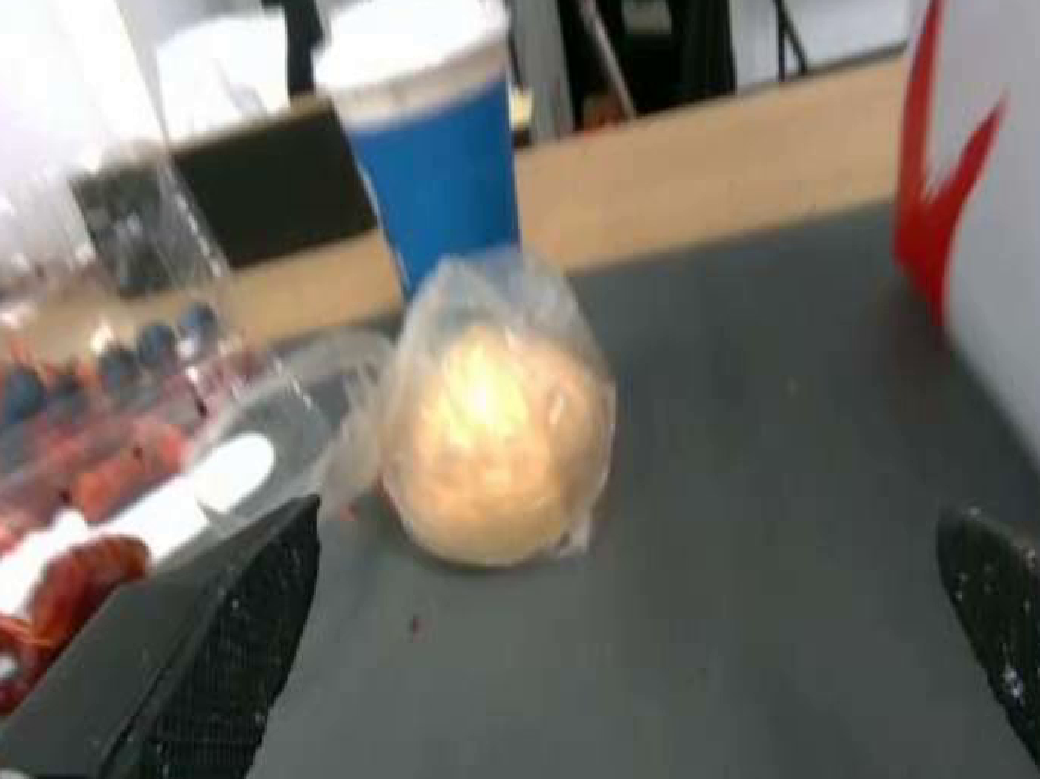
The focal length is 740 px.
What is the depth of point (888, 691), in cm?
19.5
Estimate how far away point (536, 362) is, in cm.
26.4
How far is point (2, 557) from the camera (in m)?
0.330
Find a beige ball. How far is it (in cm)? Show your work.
Location: (496, 471)
Edges: (393, 423), (606, 475)
Apparent size = sqrt((606 - 393)^2 + (475 - 423)^2) = 219 px
Actual size: about 7.8 cm
Depth = focal length * actual size / apparent size = 740 * 7.8 / 219 = 26.4 cm
